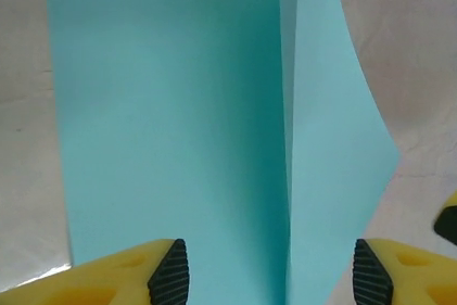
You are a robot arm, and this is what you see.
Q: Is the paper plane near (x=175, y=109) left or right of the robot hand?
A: left
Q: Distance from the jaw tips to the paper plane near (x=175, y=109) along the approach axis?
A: 2.4 inches
